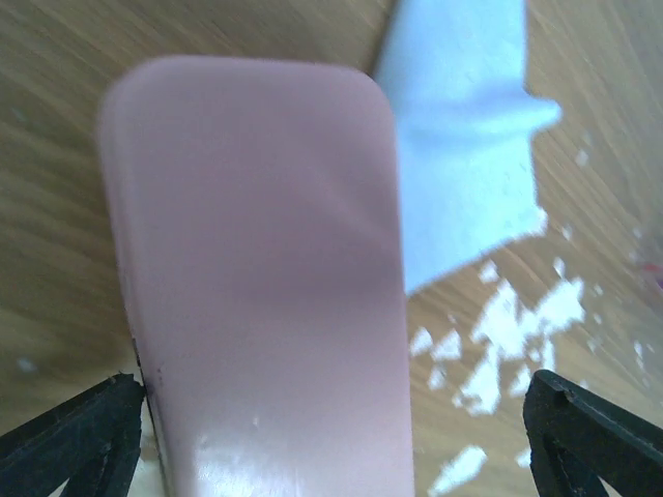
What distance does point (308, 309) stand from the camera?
100mm

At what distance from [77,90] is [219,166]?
0.134 ft

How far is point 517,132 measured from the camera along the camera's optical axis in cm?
16.8

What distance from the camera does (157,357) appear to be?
0.279 ft

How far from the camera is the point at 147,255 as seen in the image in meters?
0.08

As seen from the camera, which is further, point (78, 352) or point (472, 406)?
point (472, 406)

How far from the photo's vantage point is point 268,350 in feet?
0.32

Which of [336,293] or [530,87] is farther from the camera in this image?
[530,87]

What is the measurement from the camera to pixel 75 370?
100mm

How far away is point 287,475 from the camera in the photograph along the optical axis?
103mm

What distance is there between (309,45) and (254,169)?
0.183ft

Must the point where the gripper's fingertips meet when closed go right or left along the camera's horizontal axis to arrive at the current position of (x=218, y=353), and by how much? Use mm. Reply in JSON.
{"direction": "left", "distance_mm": 26}

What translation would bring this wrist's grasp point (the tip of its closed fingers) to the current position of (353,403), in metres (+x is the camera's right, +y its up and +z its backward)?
(0.006, -0.007, -0.017)

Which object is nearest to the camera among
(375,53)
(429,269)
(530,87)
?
(375,53)

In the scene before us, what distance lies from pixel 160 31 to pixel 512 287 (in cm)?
17.3

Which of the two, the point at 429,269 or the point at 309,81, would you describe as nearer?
the point at 309,81

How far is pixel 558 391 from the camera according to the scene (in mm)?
79

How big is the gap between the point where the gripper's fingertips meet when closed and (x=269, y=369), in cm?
1.7

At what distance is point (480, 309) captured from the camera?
0.18 meters

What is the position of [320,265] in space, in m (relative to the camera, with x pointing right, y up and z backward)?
(-0.002, -0.003, -0.101)

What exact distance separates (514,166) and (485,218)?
2.9cm

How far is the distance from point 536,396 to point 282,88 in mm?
89

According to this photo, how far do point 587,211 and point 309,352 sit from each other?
19.2 cm

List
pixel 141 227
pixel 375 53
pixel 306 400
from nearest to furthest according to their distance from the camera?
pixel 141 227, pixel 306 400, pixel 375 53

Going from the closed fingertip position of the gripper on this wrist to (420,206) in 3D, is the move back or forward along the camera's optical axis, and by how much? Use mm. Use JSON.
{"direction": "forward", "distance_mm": 55}

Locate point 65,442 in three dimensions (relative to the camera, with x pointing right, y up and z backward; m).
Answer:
(-0.045, -0.033, -0.069)

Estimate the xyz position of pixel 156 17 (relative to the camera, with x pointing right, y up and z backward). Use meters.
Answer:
(-0.043, 0.059, -0.100)
